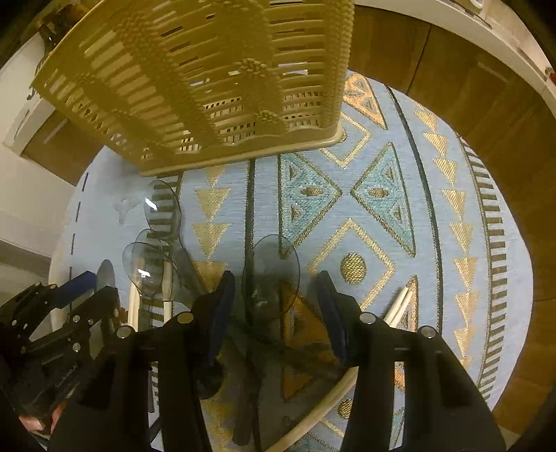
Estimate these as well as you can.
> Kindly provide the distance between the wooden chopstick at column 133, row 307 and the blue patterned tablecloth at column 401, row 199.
~22.2 centimeters
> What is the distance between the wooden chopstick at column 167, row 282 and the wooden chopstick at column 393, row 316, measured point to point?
~15.9 centimeters
